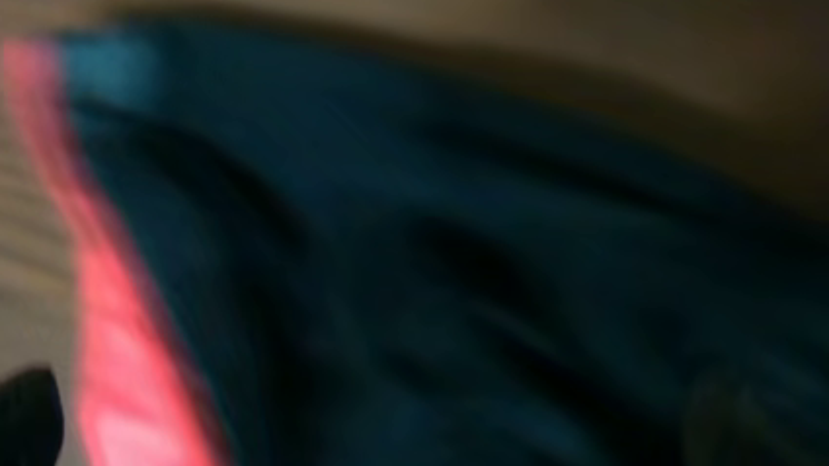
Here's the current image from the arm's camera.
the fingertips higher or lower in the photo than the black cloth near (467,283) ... lower
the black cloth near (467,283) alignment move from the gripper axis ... right 36 mm, down 63 mm
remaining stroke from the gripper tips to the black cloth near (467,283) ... 136 mm
